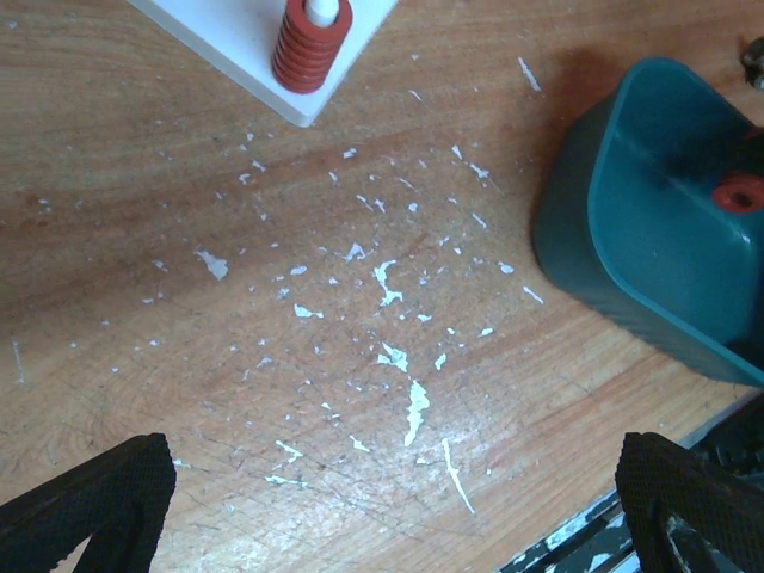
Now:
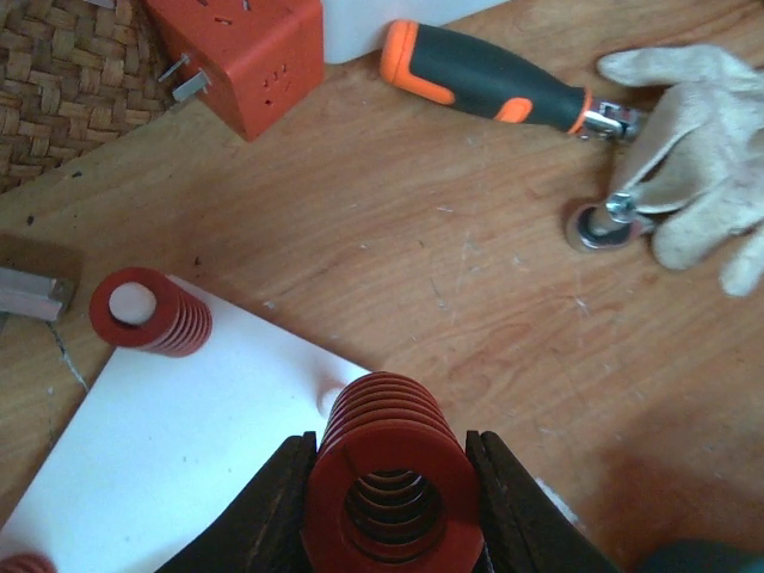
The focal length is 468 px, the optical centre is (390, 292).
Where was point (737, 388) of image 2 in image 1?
[641, 55]
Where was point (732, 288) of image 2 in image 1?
out of view
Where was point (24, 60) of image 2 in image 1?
out of view
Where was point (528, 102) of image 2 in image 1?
out of view
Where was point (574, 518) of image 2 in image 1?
[538, 89]
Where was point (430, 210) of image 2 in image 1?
out of view
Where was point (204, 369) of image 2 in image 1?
out of view
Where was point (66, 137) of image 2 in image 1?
out of view
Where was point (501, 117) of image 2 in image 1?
out of view
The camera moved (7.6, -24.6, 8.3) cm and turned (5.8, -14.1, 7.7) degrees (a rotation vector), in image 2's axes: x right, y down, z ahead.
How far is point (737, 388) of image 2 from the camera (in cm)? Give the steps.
Match in image 1: (641, 55)
Lens distortion: small
Corrected for the turn = (641, 55) rotated by (-5.8, 14.1, -7.7) degrees = (757, 35)
Parallax in y = 35 - 388 = -353 px
Pixels from centre = 35 - 292 = -257 px
Depth = (focal length * move down - pixels from centre * move ahead) / parallax = (468 * (-24.6) - (-257) * 8.3) / (-353) = (-11512.8 - (-2133.1)) / (-353) = -9379.7 / (-353) = 26.6 cm
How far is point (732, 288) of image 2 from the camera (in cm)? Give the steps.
Match in image 1: out of view, so can't triangulate
Depth ≈ 23.2 cm
